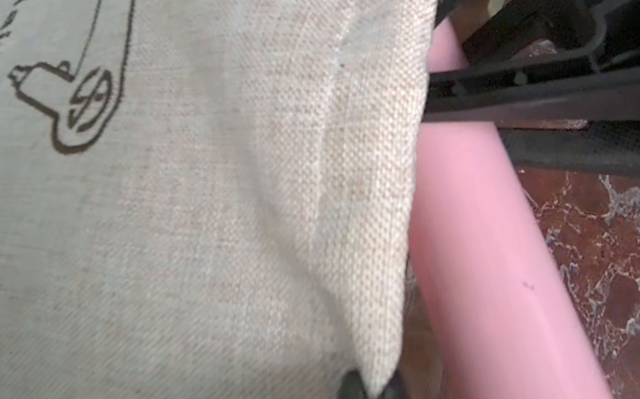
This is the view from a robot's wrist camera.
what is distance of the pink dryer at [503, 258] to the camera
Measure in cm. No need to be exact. about 12 centimeters
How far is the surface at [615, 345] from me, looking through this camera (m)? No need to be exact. about 0.24 meters
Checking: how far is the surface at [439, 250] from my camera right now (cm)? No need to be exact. about 13 centimeters
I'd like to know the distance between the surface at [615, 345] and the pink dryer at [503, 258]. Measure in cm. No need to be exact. about 16 centimeters
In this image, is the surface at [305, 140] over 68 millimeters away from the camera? yes
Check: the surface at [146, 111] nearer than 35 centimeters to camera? yes
